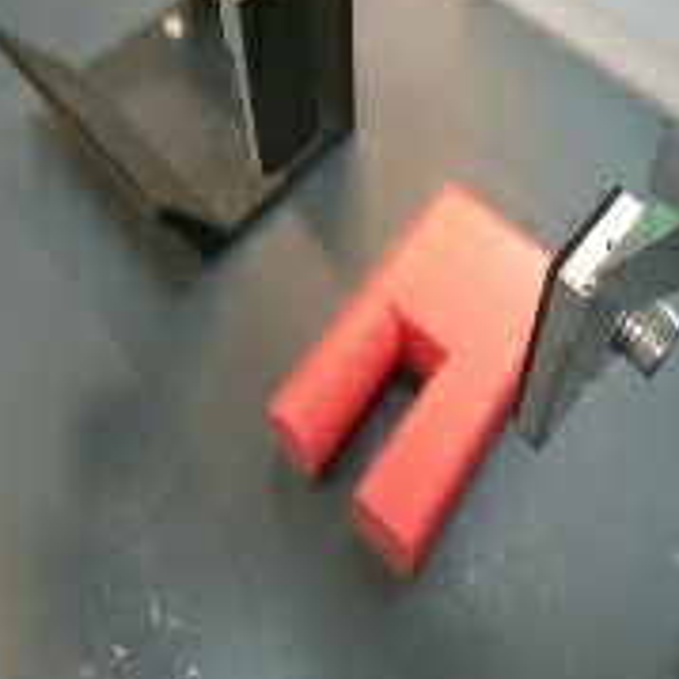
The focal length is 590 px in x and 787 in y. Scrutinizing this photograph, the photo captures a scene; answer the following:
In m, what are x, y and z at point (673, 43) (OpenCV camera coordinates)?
(0.035, -0.024, 0.061)

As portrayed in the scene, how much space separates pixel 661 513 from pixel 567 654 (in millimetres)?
52

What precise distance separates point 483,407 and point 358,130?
138 mm

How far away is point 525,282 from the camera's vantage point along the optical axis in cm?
21.2

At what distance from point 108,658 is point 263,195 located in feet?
0.486

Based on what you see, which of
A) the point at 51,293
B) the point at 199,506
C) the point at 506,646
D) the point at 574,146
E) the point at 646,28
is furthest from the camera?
the point at 574,146

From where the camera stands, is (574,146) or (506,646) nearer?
(506,646)

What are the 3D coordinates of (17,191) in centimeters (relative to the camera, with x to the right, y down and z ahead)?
(-14.6, -5.0, 27.8)

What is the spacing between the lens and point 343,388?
0.199 metres

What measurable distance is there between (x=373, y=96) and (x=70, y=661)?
224mm

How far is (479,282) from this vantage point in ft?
0.697

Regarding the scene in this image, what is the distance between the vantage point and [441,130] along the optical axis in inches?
11.18

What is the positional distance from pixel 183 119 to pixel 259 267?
0.074 metres

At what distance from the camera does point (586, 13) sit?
6.8 centimetres

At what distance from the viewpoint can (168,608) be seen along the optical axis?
0.191 metres

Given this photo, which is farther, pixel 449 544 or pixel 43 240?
pixel 43 240

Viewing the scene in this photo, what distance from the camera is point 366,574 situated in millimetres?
192

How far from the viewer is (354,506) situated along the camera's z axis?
0.187 meters

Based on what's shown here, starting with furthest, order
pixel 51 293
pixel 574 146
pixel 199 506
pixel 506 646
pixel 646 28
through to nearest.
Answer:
pixel 574 146 > pixel 51 293 > pixel 199 506 > pixel 506 646 > pixel 646 28

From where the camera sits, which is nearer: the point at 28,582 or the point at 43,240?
the point at 28,582

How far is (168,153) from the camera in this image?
0.274 m

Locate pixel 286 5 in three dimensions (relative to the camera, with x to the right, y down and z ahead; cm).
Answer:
(-1.4, -6.5, 15.7)

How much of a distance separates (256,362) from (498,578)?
108 mm
